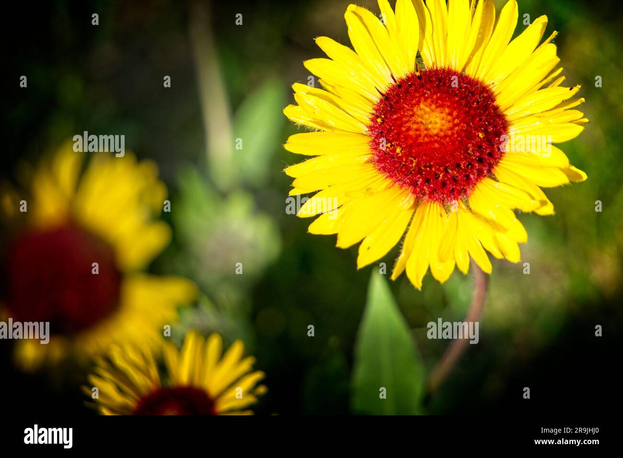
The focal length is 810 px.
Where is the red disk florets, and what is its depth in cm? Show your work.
Pixel: (436, 133)
Edges: (371, 141), (508, 126)
Apparent size = √((508 - 371)² + (141 - 126)²) = 138 px
Physical size ≈ 2.9 cm
Distance = focal length × physical size / apparent size = 810 × 2.9 / 138 = 17.0 cm
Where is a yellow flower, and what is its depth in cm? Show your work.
Pixel: (180, 381)
Edges: (83, 387), (263, 375)
Apparent size = √((263 - 83)² + (387 - 375)²) = 180 px
Physical size ≈ 4.4 cm
Distance = focal length × physical size / apparent size = 810 × 4.4 / 180 = 19.8 cm
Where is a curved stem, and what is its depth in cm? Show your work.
Pixel: (462, 342)
Edges: (431, 392), (486, 275)
Apparent size = √((486 - 431)² + (392 - 275)²) = 129 px
Physical size ≈ 3.1 cm
Distance = focal length × physical size / apparent size = 810 × 3.1 / 129 = 19.5 cm
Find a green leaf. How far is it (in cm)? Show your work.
Pixel: (386, 359)
Edges: (377, 273), (391, 414)
Apparent size = √((391 - 377)² + (414 - 273)²) = 142 px
Physical size ≈ 3.4 cm
Distance = focal length × physical size / apparent size = 810 × 3.4 / 142 = 19.4 cm
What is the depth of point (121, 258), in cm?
22.8
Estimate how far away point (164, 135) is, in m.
0.256
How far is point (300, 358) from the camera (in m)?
0.223
